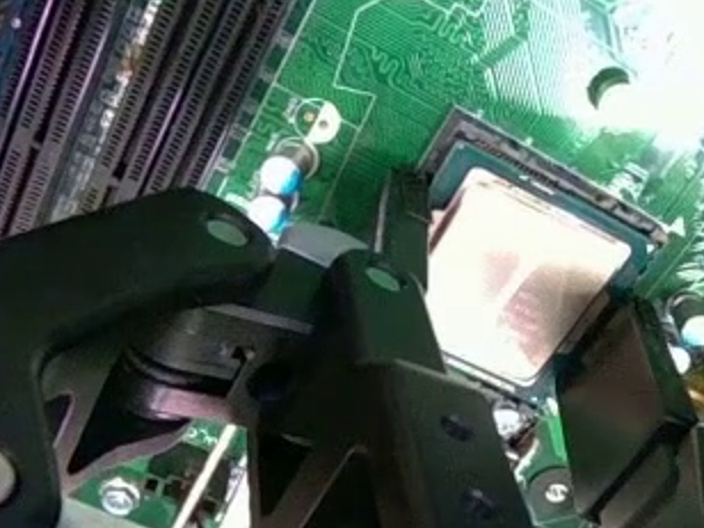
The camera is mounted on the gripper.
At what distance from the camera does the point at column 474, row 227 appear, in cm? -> 14.6 cm.
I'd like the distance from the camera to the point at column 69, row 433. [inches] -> 3.8 in.
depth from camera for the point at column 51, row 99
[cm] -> 14.2 cm.
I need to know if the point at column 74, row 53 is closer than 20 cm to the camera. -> Yes.
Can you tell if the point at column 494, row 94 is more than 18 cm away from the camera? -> No.
